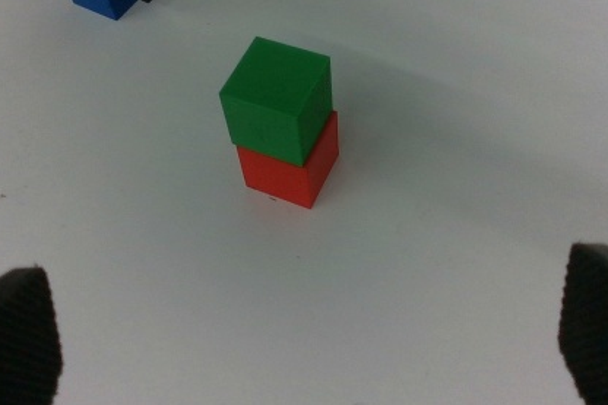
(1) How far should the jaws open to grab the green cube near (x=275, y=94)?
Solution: 6.8cm
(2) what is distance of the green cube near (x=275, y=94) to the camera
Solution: 37.9cm
